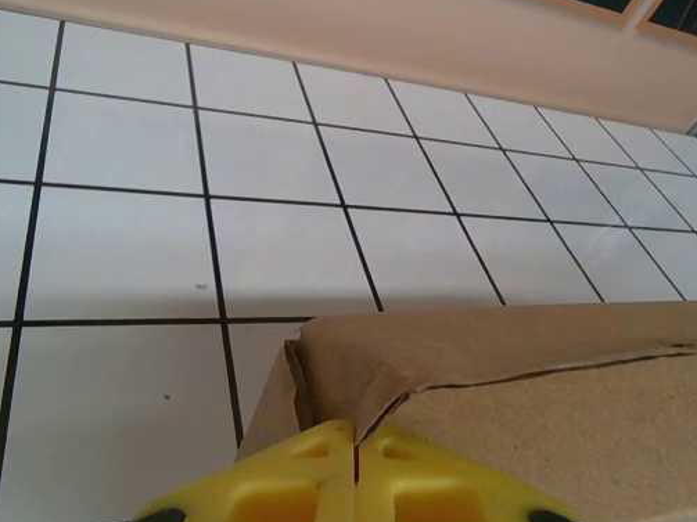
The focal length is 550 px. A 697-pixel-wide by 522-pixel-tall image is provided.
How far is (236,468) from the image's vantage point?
0.245 feet

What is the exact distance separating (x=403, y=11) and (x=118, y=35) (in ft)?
0.910

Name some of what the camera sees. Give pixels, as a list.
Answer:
- paper box (553, 402)

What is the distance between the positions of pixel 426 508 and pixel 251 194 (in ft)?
1.061

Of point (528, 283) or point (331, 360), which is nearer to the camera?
point (331, 360)

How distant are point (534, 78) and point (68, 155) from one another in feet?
1.768

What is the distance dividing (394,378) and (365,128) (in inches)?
16.28

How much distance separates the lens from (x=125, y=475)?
0.234 meters

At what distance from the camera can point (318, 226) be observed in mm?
380

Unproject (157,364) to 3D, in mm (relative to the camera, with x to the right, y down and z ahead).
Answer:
(-95, 52, 272)

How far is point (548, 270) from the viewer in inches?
17.16

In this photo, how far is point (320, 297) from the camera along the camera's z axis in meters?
0.338

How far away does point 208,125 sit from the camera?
0.413 m

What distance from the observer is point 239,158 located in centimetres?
39.9

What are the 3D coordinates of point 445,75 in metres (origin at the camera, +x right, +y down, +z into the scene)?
(0.111, -0.213, 0.625)

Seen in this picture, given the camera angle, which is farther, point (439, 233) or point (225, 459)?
point (439, 233)

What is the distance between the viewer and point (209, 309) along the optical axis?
304mm

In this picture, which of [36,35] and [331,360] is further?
[36,35]
